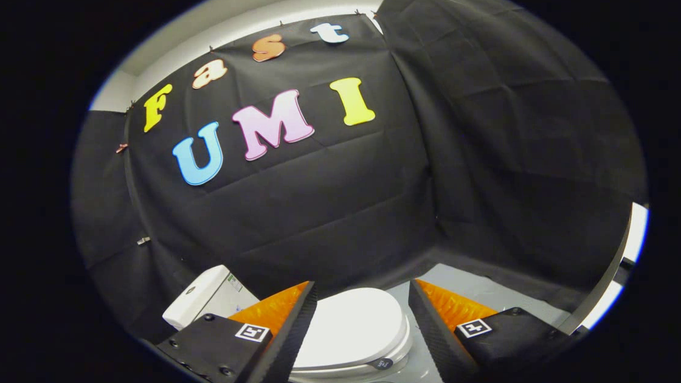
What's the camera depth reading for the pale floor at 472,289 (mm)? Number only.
646
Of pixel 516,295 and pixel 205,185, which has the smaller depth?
pixel 516,295
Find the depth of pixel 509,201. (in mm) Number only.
589
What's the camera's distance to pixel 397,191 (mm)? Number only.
1001
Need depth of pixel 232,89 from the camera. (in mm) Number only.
900
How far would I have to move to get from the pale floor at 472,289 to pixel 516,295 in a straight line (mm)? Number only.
230
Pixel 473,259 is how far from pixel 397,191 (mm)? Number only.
612
